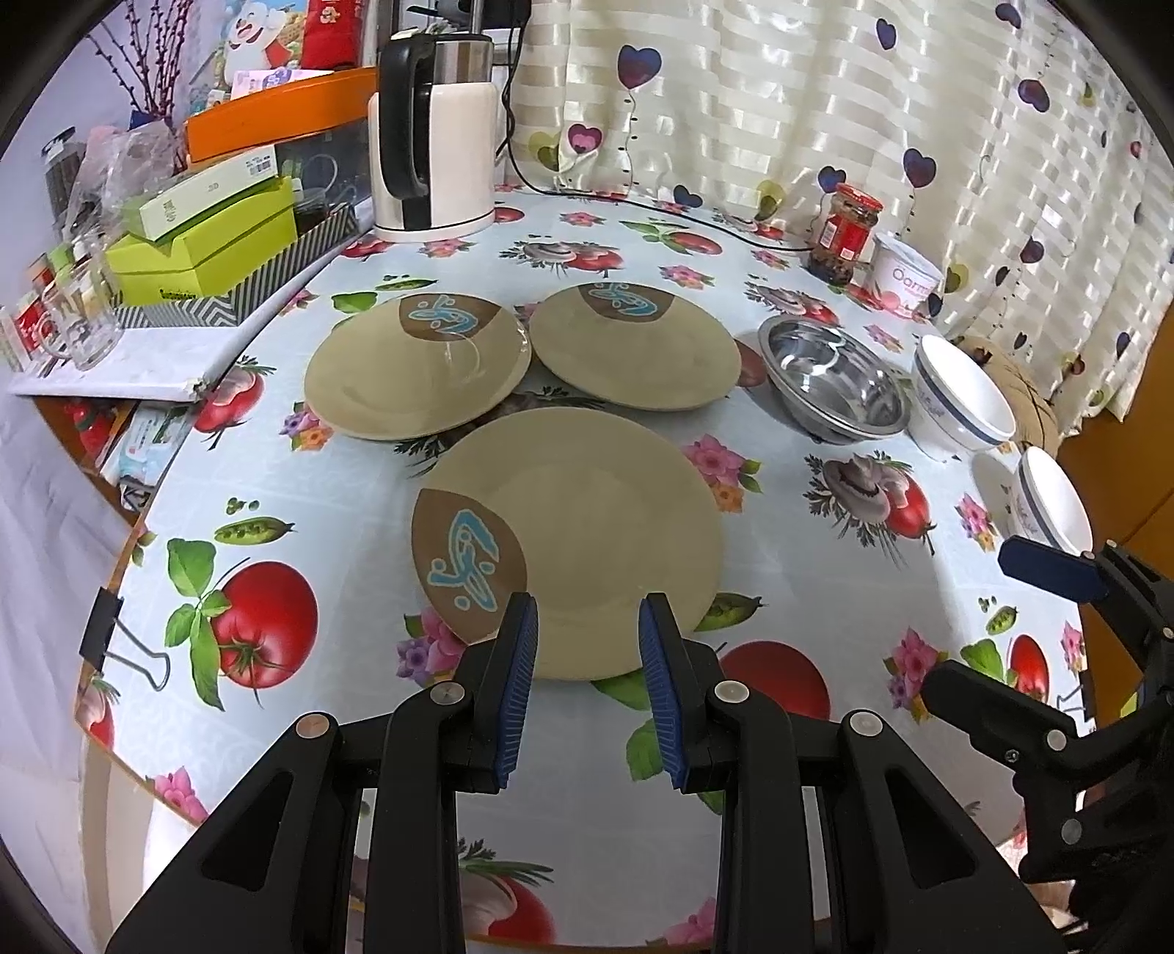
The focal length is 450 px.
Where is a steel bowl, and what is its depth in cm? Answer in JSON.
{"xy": [837, 389], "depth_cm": 31.5}
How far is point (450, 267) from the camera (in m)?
0.373
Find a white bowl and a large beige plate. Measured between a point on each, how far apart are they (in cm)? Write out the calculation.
White bowl: at (960, 415), depth ≈ 24.1 cm
Large beige plate: at (577, 508), depth ≈ 22.9 cm
Difference in the image plane ≈ 28.5 cm
Depth difference = 24.1 - 22.9 = 1.2 cm
Straight-line distance = √(difference in the image plane² + depth difference²) = √(28.5² + 1.2²) = 28.5 cm
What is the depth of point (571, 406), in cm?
27.6
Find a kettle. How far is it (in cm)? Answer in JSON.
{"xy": [430, 130], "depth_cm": 31.1}
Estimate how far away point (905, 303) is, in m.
0.457
